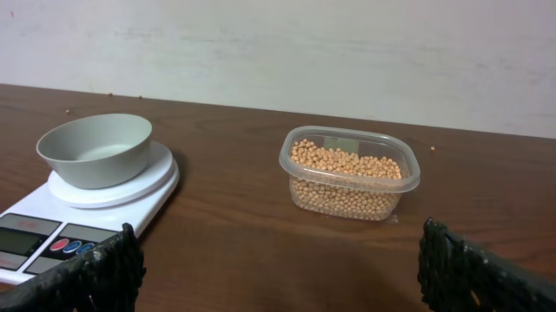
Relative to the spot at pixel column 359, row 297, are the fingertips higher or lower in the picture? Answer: higher
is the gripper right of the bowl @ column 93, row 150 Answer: yes
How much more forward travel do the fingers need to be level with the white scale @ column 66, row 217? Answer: 0.168 m
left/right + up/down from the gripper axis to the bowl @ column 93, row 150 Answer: 0.242 m left and 0.077 m down
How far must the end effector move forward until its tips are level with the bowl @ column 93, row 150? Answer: 0.264 m
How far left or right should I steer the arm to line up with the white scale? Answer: 0.223 m left
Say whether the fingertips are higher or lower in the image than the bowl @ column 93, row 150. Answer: lower
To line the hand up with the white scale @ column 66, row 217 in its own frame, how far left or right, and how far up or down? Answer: 0.223 m left and 0.113 m down
